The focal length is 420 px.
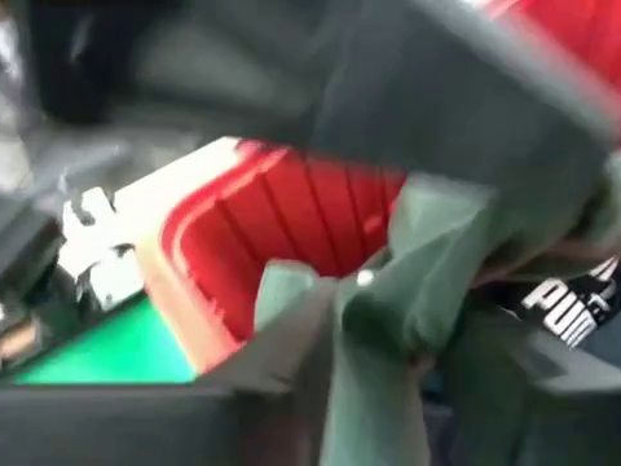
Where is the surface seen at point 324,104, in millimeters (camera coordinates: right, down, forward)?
(2, -21, 69)

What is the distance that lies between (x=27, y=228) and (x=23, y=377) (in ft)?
0.57

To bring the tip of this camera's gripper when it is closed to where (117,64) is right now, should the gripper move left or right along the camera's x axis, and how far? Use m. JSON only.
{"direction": "left", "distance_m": 0.050}

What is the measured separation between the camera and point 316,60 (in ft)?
0.22

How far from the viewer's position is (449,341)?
8.9cm

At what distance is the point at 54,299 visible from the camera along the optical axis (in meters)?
0.44

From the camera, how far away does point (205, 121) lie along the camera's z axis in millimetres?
74

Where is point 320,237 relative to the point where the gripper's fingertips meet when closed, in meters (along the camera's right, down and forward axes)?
(-0.009, -0.015, 0.249)

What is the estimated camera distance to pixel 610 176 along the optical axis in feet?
0.21

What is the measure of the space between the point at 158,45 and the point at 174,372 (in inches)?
15.71

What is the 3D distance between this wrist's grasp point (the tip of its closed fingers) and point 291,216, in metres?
0.22

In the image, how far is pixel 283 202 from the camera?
316 mm

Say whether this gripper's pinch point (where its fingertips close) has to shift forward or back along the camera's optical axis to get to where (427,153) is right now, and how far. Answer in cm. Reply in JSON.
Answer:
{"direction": "back", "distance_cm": 4.2}

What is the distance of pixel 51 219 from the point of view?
38.9 cm

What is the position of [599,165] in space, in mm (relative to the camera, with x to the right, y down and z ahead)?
(43, -10, 59)

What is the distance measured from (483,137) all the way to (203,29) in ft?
0.16

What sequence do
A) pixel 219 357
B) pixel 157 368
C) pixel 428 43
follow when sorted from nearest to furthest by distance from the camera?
1. pixel 428 43
2. pixel 219 357
3. pixel 157 368

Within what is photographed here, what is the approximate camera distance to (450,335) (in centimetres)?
8.8

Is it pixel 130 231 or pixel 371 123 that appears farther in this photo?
pixel 130 231

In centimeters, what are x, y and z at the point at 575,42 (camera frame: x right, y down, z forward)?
(25.9, -18.7, 39.0)

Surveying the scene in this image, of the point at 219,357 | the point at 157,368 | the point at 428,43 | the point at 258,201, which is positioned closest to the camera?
the point at 428,43

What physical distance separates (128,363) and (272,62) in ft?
1.43

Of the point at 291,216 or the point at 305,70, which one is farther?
the point at 291,216

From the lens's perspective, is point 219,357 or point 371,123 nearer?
point 371,123

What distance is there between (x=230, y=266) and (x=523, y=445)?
0.26 m

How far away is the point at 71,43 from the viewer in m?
0.07

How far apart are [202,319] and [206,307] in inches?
0.43
